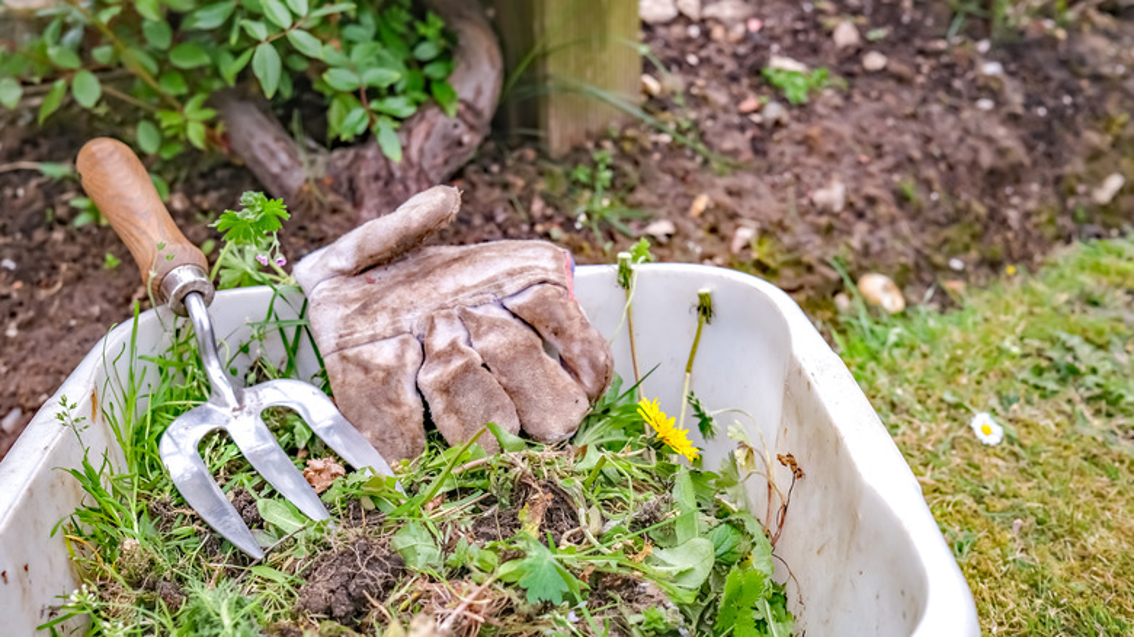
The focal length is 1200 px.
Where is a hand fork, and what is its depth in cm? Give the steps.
Position in the image: (224, 400)
Opposite edges: (96, 141), (317, 519)
Size in the image = √((317 - 96)² + (519 - 141)²) = 438 px
Physical size ≈ 24.7 cm
Depth = focal length × physical size / size in the image = 1200 × 24.7 / 438 = 67.7 cm
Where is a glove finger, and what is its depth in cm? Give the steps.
Position in the image: (461, 386)
Opposite edges: (429, 317), (492, 453)
Size in the image = √((492 - 429)² + (453 - 317)²) = 150 px
Physical size ≈ 8.5 cm
Depth = focal length × physical size / size in the image = 1200 × 8.5 / 150 = 68.0 cm
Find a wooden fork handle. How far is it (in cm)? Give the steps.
Position in the image: (135, 210)
Opposite edges: (89, 141), (173, 268)
Size in the image = √((173 - 89)² + (268 - 141)²) = 152 px
Physical size ≈ 8.8 cm
Depth = focal length × physical size / size in the image = 1200 × 8.8 / 152 = 69.5 cm
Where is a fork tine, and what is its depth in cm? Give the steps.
Position in the image: (201, 477)
Opposite edges: (178, 419), (258, 559)
Size in the image = √((258 - 178)² + (559 - 419)²) = 161 px
Physical size ≈ 8.7 cm
Depth = focal length × physical size / size in the image = 1200 × 8.7 / 161 = 64.8 cm
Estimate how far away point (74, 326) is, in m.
0.86
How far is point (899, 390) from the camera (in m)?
0.90
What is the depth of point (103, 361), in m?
0.64
